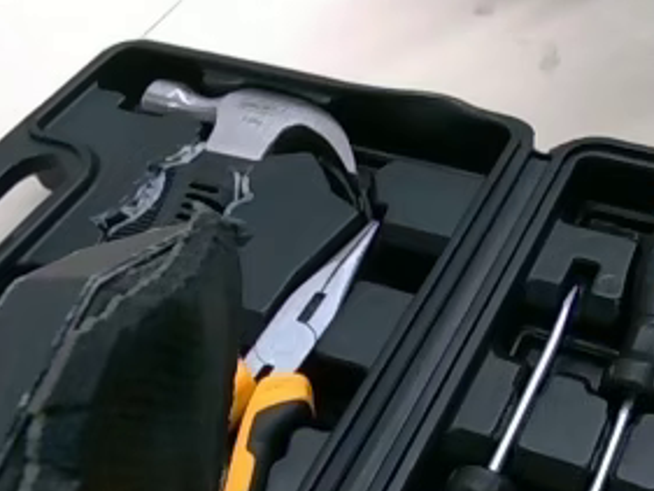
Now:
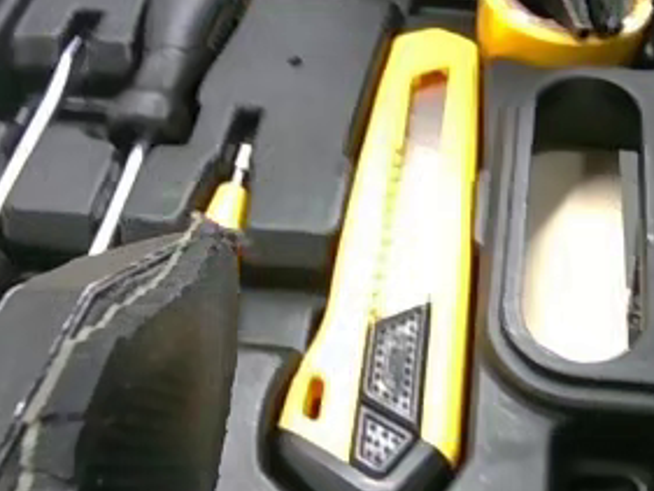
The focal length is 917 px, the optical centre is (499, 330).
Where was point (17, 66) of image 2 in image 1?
[527, 305]
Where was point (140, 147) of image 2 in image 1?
[627, 406]
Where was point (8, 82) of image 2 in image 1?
[521, 323]
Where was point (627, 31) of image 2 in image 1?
out of view
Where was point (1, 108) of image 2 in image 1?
[516, 348]
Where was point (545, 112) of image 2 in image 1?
out of view
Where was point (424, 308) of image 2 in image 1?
out of view
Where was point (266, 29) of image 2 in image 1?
out of view
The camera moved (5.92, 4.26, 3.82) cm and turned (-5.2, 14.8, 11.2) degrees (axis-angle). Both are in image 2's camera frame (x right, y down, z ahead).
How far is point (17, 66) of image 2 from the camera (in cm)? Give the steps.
Match in image 1: (527, 305)
Lens distortion: small
Corrected for the turn = (527, 305) rotated by (5.2, -14.8, -11.2) degrees = (273, 238)
Parallax in x = 273 − 17 = 256 px
Pixels from centre = 273 − 499 = -226 px
Depth = (focal length × move right − pixels from centre × move ahead) ÷ parallax = (917 × 5.92 − (-226) × 3.82) ÷ 256 = (5428.64 − (-863.32)) ÷ 256 = 6291.96 ÷ 256 = 24.6 cm
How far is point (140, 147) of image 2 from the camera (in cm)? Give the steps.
Match in image 1: (627, 406)
Lens distortion: small
Corrected for the turn = (627, 406) rotated by (5.2, -14.8, -11.2) degrees = (394, 320)
Parallax in x = 394 − 140 = 254 px
Pixels from centre = 394 − 499 = -105 px
Depth = (focal length × move right − pixels from centre × move ahead) ÷ parallax = (917 × 5.92 − (-105) × 3.82) ÷ 254 = (5428.64 − (-401.1)) ÷ 254 = 5829.74 ÷ 254 = 23.0 cm
